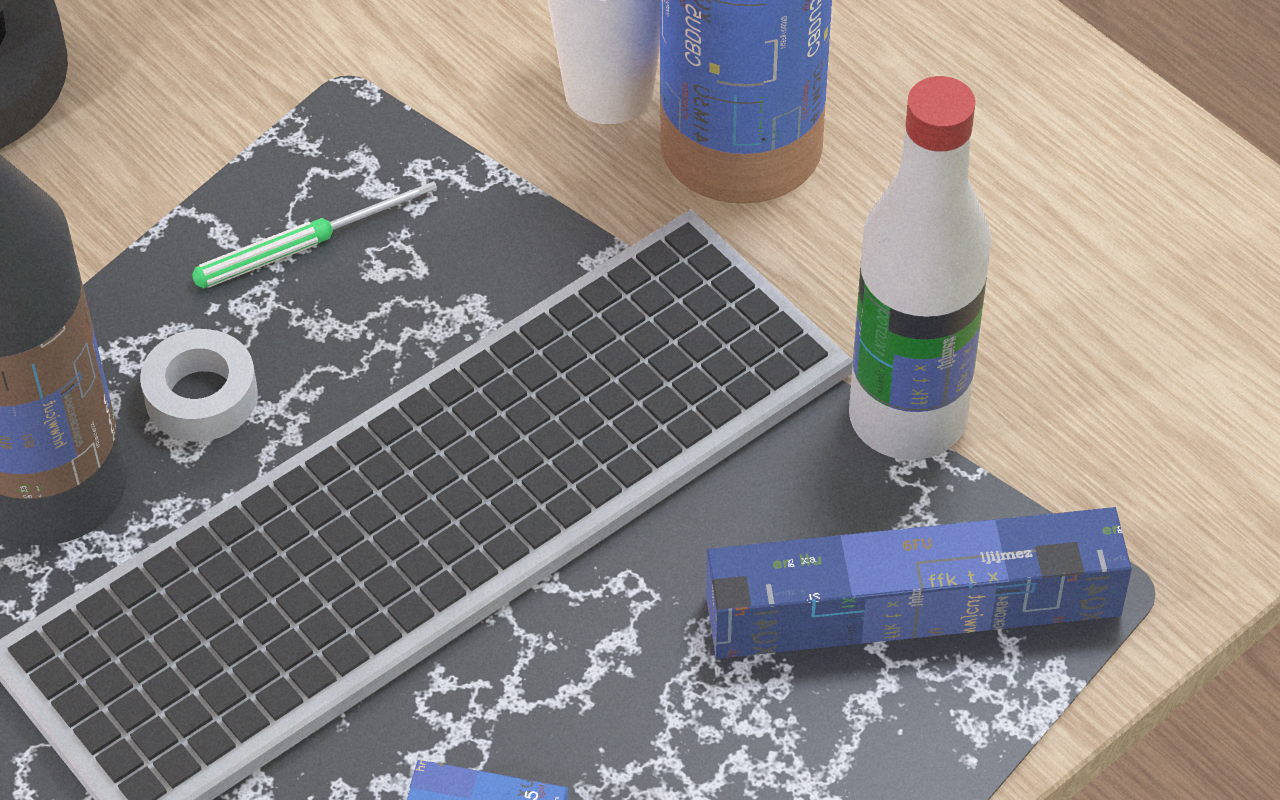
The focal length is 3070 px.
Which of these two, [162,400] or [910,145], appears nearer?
[910,145]

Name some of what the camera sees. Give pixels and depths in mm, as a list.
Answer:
- bottle (922, 285): 1417 mm
- screwdriver (287, 243): 1599 mm

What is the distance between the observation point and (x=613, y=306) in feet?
5.133

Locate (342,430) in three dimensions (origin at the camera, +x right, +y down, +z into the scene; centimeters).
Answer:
(-14.8, 1.5, 152.2)

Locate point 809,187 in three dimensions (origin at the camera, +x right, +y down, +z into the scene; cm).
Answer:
(9.1, -11.3, 163.7)

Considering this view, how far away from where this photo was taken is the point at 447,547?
4.844ft

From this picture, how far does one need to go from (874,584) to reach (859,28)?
1.320 feet

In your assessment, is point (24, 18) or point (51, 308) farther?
point (24, 18)

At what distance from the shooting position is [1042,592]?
1.444m

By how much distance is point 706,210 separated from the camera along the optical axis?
1628 mm

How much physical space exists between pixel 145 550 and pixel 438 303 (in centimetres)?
21.2

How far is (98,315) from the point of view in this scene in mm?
1585

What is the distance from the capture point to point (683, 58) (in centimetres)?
156.1

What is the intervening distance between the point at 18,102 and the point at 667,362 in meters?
0.386

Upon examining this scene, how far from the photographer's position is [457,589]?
1.462 m

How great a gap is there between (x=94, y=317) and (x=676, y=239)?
30.4 cm

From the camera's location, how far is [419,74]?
1.688 metres

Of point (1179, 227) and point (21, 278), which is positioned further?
point (1179, 227)
